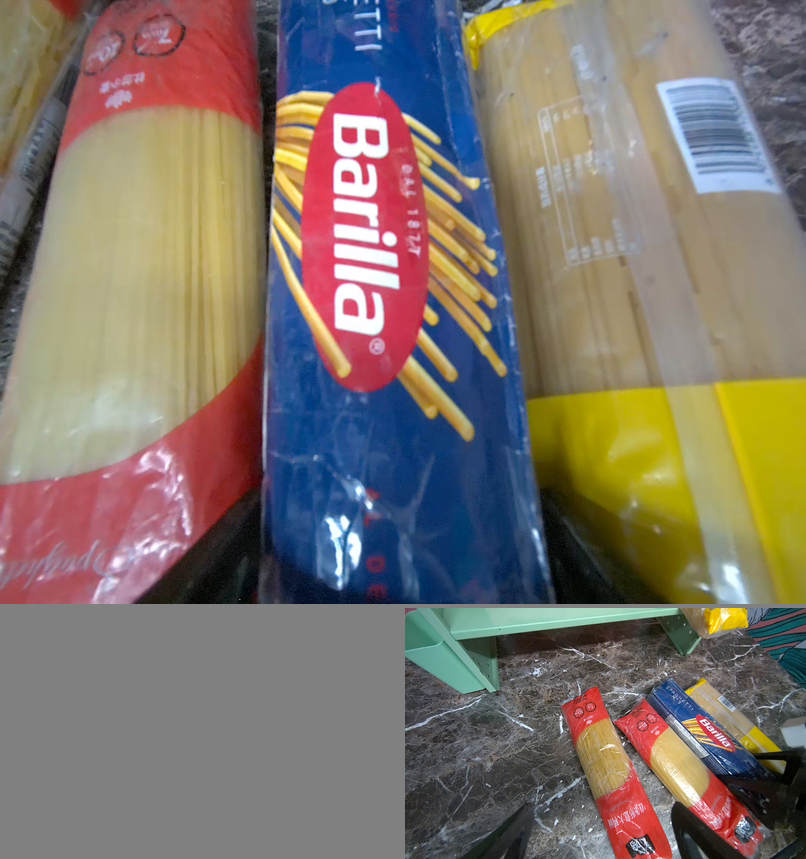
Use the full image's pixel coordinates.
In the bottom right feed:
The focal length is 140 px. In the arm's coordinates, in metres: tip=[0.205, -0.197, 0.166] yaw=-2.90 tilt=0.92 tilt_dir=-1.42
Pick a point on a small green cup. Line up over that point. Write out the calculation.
Small green cup: at (437, 662)
Spot straight below the gripper: (589, 806)
Gap right in the image ≈ -0.243 m
Gap up in the image ≈ 0.190 m
Image right, in the arm's axes = (cos(yaw), sin(yaw)) = (cos(-2.90), sin(-2.90)) = (-0.971, -0.239)
Image up, in the arm's axes = (-sin(yaw), cos(yaw)) = (0.239, -0.971)
Move = gap right × image right + gap up × image up = -0.243 × (-0.971, -0.239) + 0.190 × (0.239, -0.971) = (0.281, -0.126) m
Target = tip + move = (0.205, -0.197) + (0.281, -0.126) = (0.486, -0.323) m
Distance to move = √(0.281² + (-0.126)²) = 0.308 m
Lined up to begin with (within 0.02 m)? 0.308 ≥ 0.02, so no
